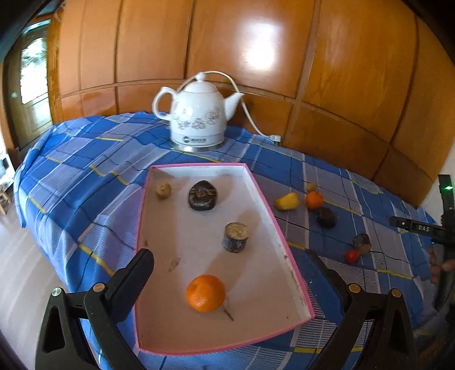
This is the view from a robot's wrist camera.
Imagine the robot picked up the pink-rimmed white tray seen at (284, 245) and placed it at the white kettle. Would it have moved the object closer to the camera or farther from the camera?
farther
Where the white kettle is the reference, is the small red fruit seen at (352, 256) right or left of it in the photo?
right
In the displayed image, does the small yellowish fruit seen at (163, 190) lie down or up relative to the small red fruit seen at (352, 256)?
up
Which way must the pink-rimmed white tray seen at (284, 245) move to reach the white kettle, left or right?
left
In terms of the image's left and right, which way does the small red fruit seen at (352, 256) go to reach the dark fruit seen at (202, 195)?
left
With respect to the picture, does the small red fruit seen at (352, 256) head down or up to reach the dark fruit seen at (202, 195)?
up
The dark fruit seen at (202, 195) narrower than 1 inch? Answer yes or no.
No.
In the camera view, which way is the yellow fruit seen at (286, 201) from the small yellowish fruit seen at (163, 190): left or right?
right
